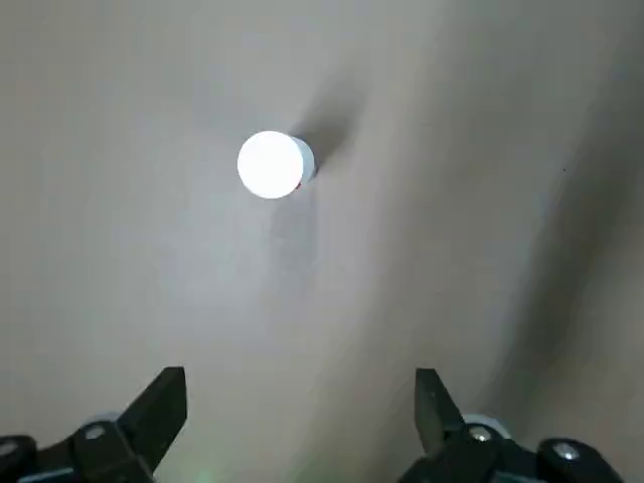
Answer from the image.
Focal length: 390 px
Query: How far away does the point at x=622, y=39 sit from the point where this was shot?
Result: 46.5 centimetres
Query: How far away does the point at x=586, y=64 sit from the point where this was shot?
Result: 47.3 centimetres
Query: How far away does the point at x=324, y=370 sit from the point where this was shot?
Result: 58.8 centimetres
